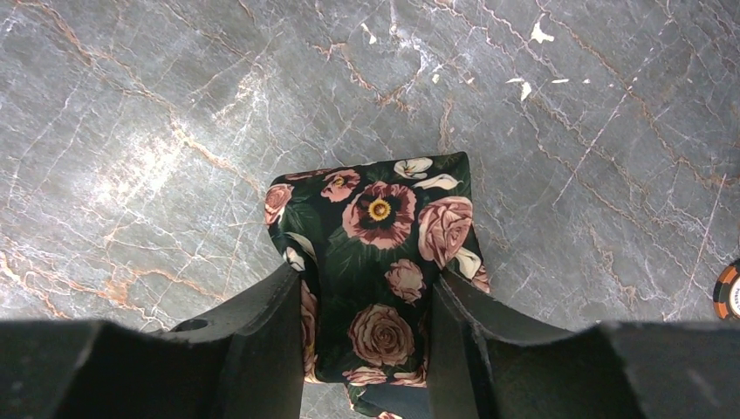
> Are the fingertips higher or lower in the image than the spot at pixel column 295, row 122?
lower
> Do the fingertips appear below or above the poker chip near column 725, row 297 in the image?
above
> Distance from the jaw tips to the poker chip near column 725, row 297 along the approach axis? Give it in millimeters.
approximately 7 millimeters
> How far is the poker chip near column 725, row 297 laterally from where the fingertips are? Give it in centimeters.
18.8 centimeters right
